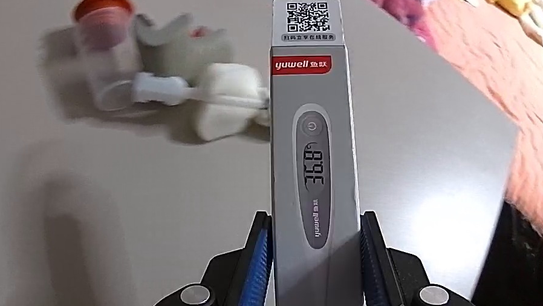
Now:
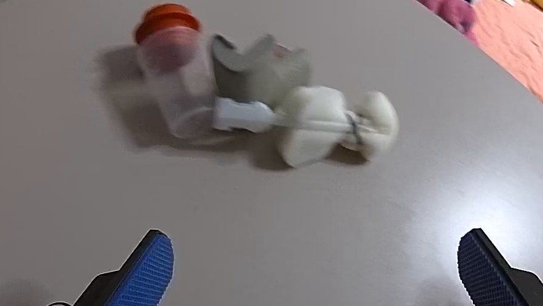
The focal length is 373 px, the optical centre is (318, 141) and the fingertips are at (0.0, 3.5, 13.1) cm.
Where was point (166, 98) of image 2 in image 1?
[95, 74]
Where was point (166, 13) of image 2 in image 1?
out of view
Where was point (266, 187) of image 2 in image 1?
[180, 160]
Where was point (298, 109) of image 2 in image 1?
[210, 84]
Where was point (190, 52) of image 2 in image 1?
[122, 32]
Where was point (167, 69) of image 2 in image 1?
[100, 47]
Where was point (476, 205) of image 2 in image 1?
[406, 190]
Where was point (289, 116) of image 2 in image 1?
[203, 90]
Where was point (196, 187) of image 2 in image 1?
[115, 156]
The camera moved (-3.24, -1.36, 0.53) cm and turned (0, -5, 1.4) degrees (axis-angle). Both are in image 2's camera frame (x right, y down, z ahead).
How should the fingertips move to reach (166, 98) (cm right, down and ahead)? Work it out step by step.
In image 1: (95, 74)
Lens distortion: too large to triangulate
Depth ≈ 19.4 cm
Right of the camera ≈ -8.4 cm
Down from the camera ≈ -2.3 cm
From the fingertips = (right, down, depth) − fingertips = (-8.4, -2.3, 19.4) − (0.0, 3.5, 13.1) = (-8.4, -5.8, 6.3) cm
Between the fingers? no
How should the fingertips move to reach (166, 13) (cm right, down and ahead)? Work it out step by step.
In image 1: out of view, so can't triangulate
Depth ≈ 20.2 cm
Right of the camera ≈ -9.1 cm
Down from the camera ≈ -7.7 cm
From the fingertips = (right, down, depth) − fingertips = (-9.1, -7.7, 20.2) − (0.0, 3.5, 13.1) = (-9.1, -11.2, 7.1) cm
Between the fingers? no
